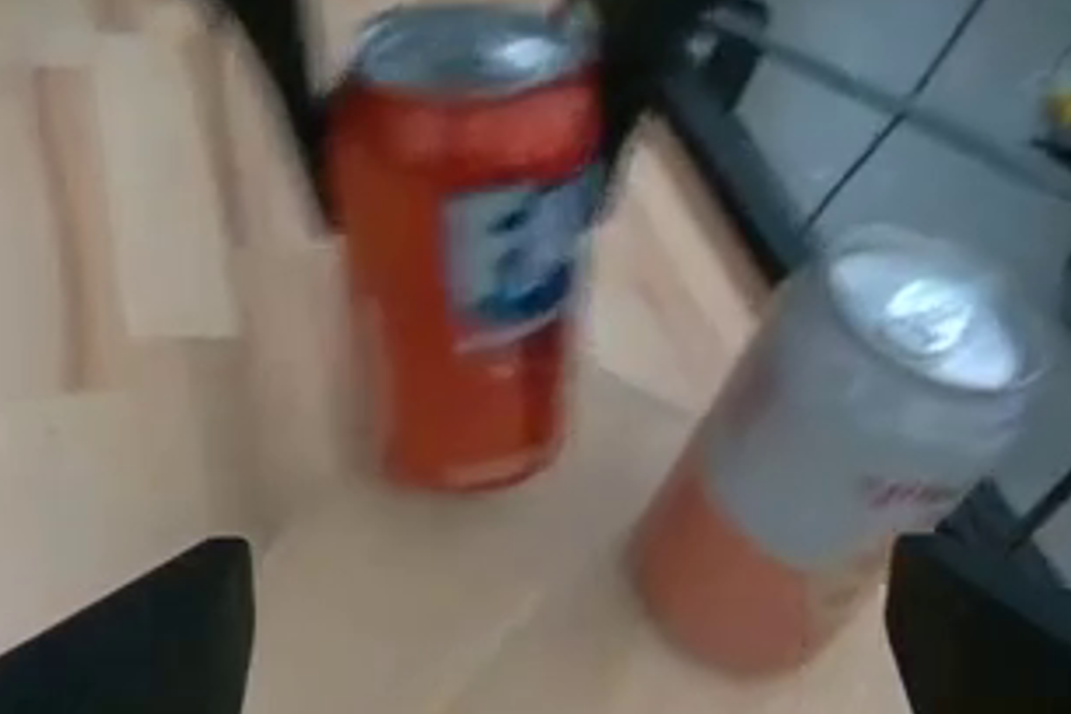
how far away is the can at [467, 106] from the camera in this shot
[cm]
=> Somewhere near 25.2 centimeters.
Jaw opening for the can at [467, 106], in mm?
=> roughly 58 millimeters
